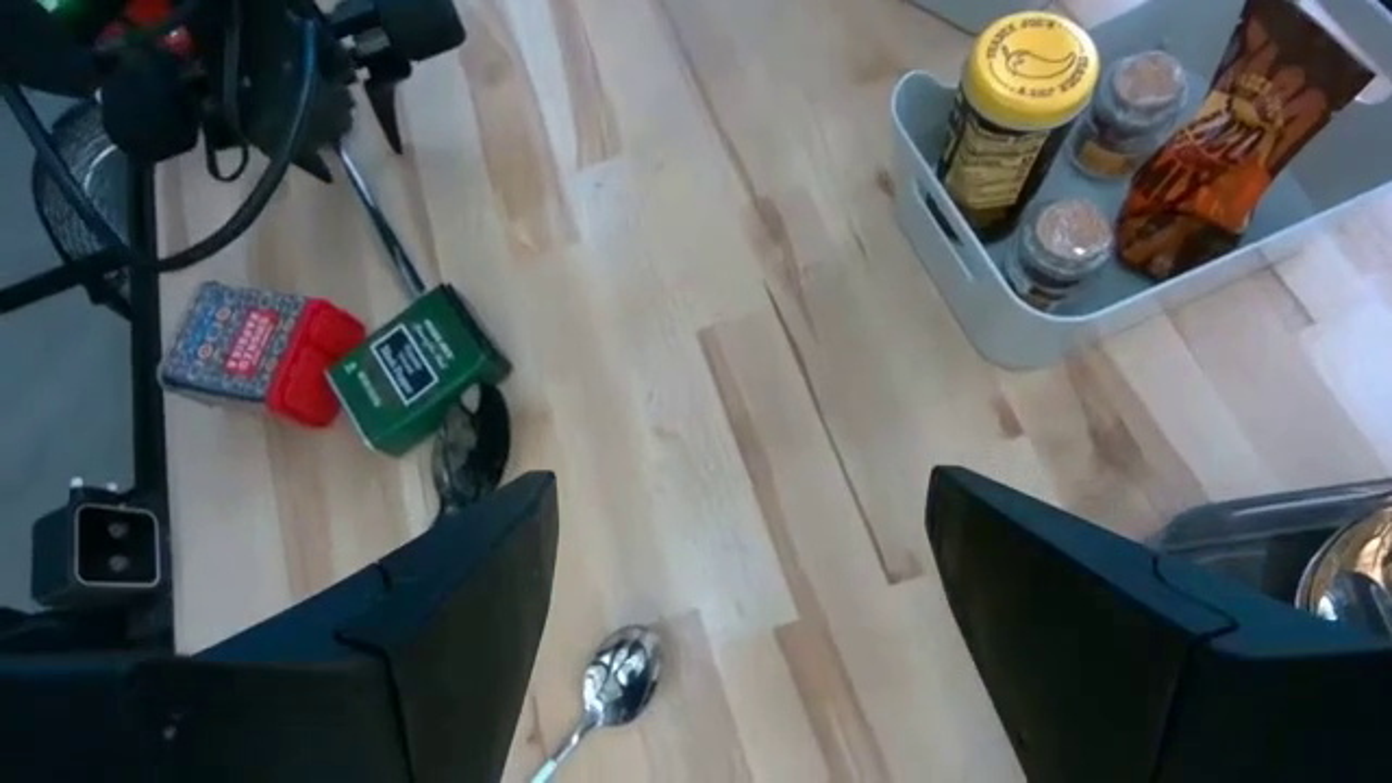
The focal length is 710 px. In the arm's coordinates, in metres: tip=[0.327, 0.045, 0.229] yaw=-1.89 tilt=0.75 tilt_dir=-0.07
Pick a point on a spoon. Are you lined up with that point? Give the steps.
Spoon: at (625, 664)
Spot straight below the gripper: (832, 603)
Gap right in the picture ≈ -0.091 m
Gap up in the picture ≈ -0.026 m
Picture right, in the arm's axes = (cos(yaw), sin(yaw)) = (cos(-1.89), sin(-1.89)) = (-0.314, -0.949)
Picture up, in the arm's axes = (-sin(yaw), cos(yaw)) = (0.949, -0.314)
Move = gap right · picture right + gap up · picture up = -0.091 · (-0.314, -0.949) + (-0.026) · (0.949, -0.314) = (0.004, 0.095) m
Target = tip + move = (0.327, 0.045) + (0.004, 0.095) = (0.331, 0.140) m
Length of the move = √(0.004² + 0.095²) = 0.095 m
Lined up (within 0.02 m)? 0.095 ≥ 0.02, so no
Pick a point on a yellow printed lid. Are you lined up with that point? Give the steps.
Yellow printed lid: at (1032, 66)
Spot straight below the gripper: (832, 603)
Gap right in the picture ≈ 0.096 m
Gap up in the picture ≈ 0.195 m
Picture right, in the arm's axes = (cos(yaw), sin(yaw)) = (cos(-1.89), sin(-1.89)) = (-0.314, -0.949)
Picture up, in the arm's axes = (-sin(yaw), cos(yaw)) = (0.949, -0.314)
Move = gap right · picture right + gap up · picture up = 0.096 · (-0.314, -0.949) + 0.195 · (0.949, -0.314) = (0.155, -0.152) m
Target = tip + move = (0.327, 0.045) + (0.155, -0.152) = (0.482, -0.107) m
Length of the move = √(0.155² + (-0.152)²) = 0.217 m
Lined up (within 0.02 m)? 0.217 ≥ 0.02, so no
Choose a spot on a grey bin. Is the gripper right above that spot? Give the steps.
Grey bin: at (1336, 172)
Spot straight below the gripper: (832, 603)
Gap right in the picture ≈ 0.246 m
Gap up in the picture ≈ 0.189 m
Picture right, in the arm's axes = (cos(yaw), sin(yaw)) = (cos(-1.89), sin(-1.89)) = (-0.314, -0.949)
Picture up, in the arm's axes = (-sin(yaw), cos(yaw)) = (0.949, -0.314)
Move = gap right · picture right + gap up · picture up = 0.246 · (-0.314, -0.949) + 0.189 · (0.949, -0.314) = (0.102, -0.293) m
Target = tip + move = (0.327, 0.045) + (0.102, -0.293) = (0.429, -0.248) m
Length of the move = √(0.102² + (-0.293)²) = 0.310 m
Lined up (within 0.02 m)? 0.310 ≥ 0.02, so no
